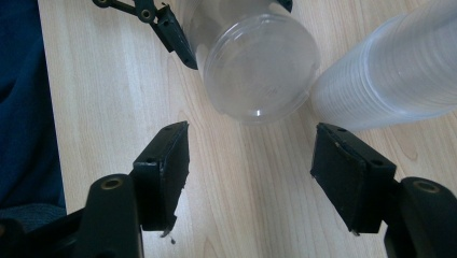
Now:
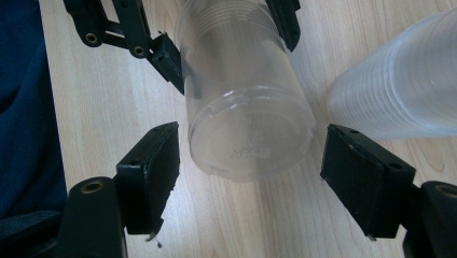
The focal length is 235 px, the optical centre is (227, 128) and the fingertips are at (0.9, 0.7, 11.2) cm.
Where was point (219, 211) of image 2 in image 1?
[211, 199]
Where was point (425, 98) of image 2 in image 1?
[395, 87]
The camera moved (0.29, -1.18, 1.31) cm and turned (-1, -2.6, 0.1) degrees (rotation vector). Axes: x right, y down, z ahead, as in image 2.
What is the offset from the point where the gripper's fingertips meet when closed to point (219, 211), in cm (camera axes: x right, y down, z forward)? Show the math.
In image 1: (211, 199)
Lens distortion: small
With the camera's turn undone = (211, 199) rotated by (1, 2.6, -0.1) degrees = (222, 194)
Shift in y = 194 - 211 = -17 px
Pixels from centre = 194 - 128 = 66 px
Depth = (focal length · move down - pixels from centre · move ahead) / shift = (235 · (-1.18) - 66 · 1.31) / (-17) = (-277.3 - 86.46) / (-17) = -363.76 / (-17) = 21.4 cm
Right of the camera = (x - centre x) · depth / focal length = (219 - 227) · 21.4 / 235 = -0.7 cm
Down from the camera = (y - centre y) · depth / focal length = (211 - 128) · 21.4 / 235 = 7.6 cm
Offset = (right, down, depth) - fingertips = (-0.7, 7.6, 21.4) - (0.9, 0.7, 11.2) = (-1.6, 6.9, 10.2) cm
Would the fingertips close on that exact spot? no
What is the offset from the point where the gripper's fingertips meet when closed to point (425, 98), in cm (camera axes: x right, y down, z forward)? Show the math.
In image 1: (395, 87)
Lens distortion: small
With the camera's turn undone = (395, 87) rotated by (1, 2.6, -0.1) degrees = (412, 81)
Shift in y = 81 - 98 = -17 px
Pixels from centre = 81 - 128 = -47 px
Depth = (focal length · move down - pixels from centre · move ahead) / shift = (235 · (-1.18) - (-47) · 1.31) / (-17) = (-277.3 - (-61.57)) / (-17) = -215.73 / (-17) = 12.7 cm
Right of the camera = (x - centre x) · depth / focal length = (425 - 227) · 12.7 / 235 = 10.7 cm
Down from the camera = (y - centre y) · depth / focal length = (98 - 128) · 12.7 / 235 = -1.6 cm
Offset = (right, down, depth) - fingertips = (10.7, -1.6, 12.7) - (0.9, 0.7, 11.2) = (9.8, -2.3, 1.5) cm
Would the fingertips close on that exact spot? no
